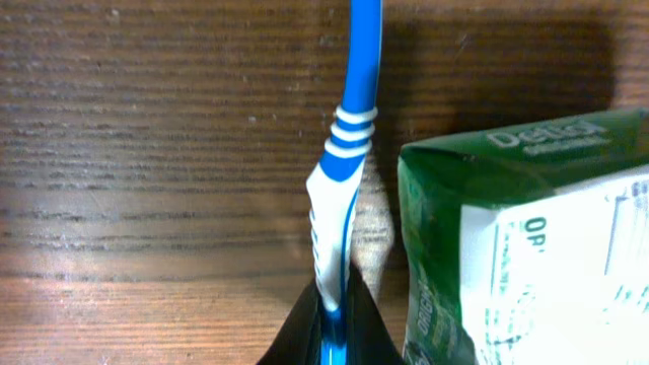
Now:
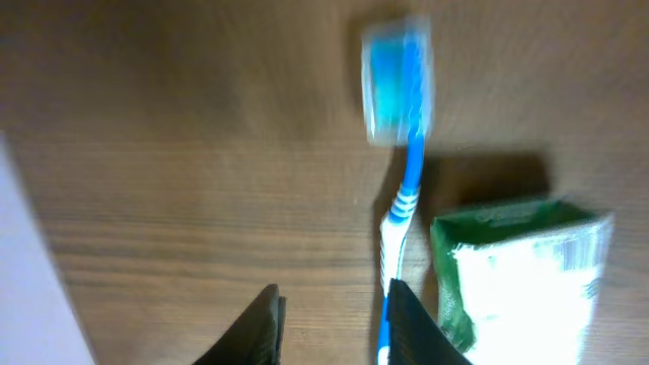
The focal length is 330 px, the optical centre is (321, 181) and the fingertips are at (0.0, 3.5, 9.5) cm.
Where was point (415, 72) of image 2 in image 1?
out of view
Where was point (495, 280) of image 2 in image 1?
[538, 269]
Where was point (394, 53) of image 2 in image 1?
out of view
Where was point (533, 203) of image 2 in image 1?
[596, 114]
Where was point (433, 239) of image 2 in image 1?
[402, 190]
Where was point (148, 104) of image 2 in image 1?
out of view
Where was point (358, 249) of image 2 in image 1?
[263, 214]
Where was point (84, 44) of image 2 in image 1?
out of view
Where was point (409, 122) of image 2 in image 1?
out of view
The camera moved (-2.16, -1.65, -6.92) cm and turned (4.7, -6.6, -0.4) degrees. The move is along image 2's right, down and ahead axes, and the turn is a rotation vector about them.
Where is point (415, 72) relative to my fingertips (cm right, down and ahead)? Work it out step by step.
Same point in image 1: out of view, so can't triangulate
Depth ≈ 11.2 cm
Right of the camera = (x - centre x) · depth / focal length = (415 - 321) · 11.2 / 330 = 3.2 cm
Down from the camera = (y - centre y) · depth / focal length = (72 - 181) · 11.2 / 330 = -3.7 cm
From the fingertips = (right, down, depth) - fingertips = (3.2, -3.7, 11.2) - (0.0, 3.5, 9.5) = (3.2, -7.2, 1.7) cm
Between the fingers? no
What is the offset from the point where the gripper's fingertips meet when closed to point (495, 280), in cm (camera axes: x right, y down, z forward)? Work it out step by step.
Same point in image 1: (538, 269)
Lens distortion: small
Corrected for the turn = (538, 269) rotated by (-4.7, 6.6, 0.4) degrees = (604, 310)
Shift in x = 604 - 495 = 109 px
Pixels from centre = 604 - 321 = 283 px
Depth = (focal length · move right - pixels from centre · move ahead) / shift = (330 · (-2.16) - 283 · (-6.92)) / 109 = (-712.8 - (-1958.36)) / 109 = 1245.56 / 109 = 11.4 cm
Right of the camera = (x - centre x) · depth / focal length = (495 - 321) · 11.4 / 330 = 6.0 cm
Down from the camera = (y - centre y) · depth / focal length = (280 - 181) · 11.4 / 330 = 3.4 cm
From the fingertips = (right, down, depth) - fingertips = (6.0, 3.4, 11.4) - (0.0, 3.5, 9.5) = (6.0, -0.1, 1.9) cm
Between the fingers? no
